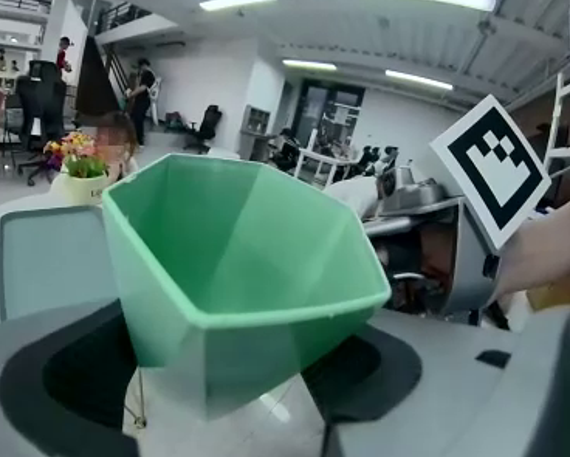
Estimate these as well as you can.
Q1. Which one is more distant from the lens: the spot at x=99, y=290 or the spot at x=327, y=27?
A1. The spot at x=327, y=27 is the farther one.

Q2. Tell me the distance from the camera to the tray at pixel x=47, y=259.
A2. Roughly 0.9 feet from the viewpoint.

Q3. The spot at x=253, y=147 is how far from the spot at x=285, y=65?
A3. roughly 7.0 feet

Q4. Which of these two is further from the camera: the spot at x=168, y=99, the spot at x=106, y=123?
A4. Farther: the spot at x=168, y=99

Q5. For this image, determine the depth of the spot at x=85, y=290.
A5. Around 0.9 feet.

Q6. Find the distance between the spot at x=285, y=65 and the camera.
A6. It's about 15.5 feet away.

